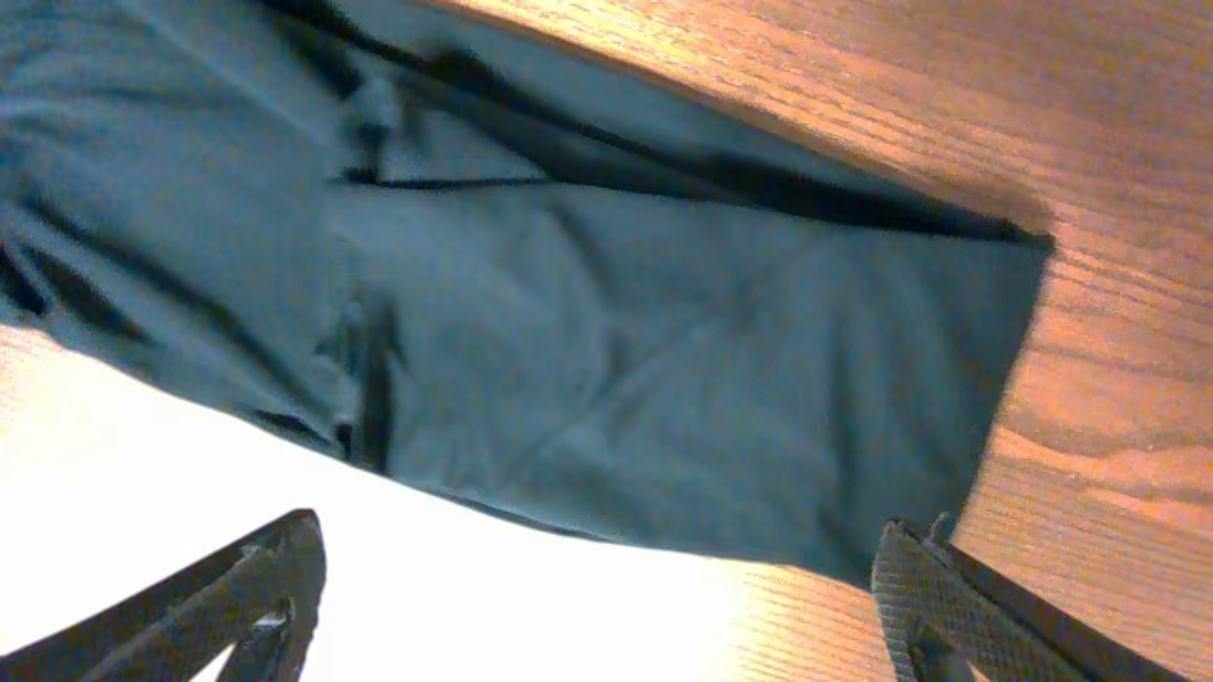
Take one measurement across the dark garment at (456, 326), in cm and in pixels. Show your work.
Physical span ≈ 19.0 cm
Endpoints: (402, 482), (553, 49)
Span in the image = √((553 - 402)² + (482 - 49)²) = 459 px
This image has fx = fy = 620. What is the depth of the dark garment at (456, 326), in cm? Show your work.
Depth = focal length · physical span / span in the image = 620 · 19.0 / 459 = 25.7 cm
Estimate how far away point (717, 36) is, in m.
0.226
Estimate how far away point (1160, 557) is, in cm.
25.6
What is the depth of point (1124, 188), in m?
0.227
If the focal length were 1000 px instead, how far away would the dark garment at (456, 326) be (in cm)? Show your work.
Depth = focal length · physical span / span in the image = 1000 · 19.0 / 459 = 41.4 cm
